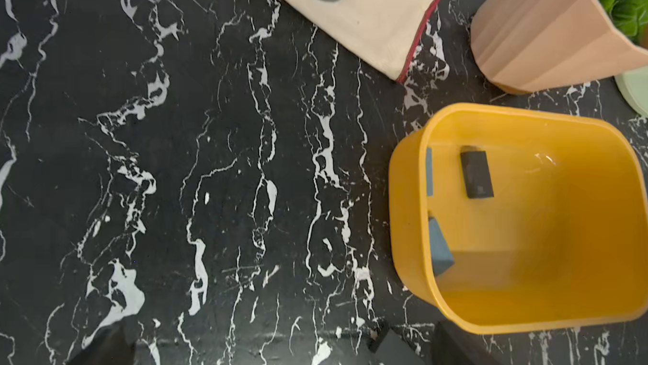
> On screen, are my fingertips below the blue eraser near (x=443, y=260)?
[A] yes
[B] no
A
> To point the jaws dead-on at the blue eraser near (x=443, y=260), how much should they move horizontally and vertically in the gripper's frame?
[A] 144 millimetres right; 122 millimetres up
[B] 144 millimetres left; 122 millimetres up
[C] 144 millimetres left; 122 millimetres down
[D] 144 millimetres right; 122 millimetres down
D
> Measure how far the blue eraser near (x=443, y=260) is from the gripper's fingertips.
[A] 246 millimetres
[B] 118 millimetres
A
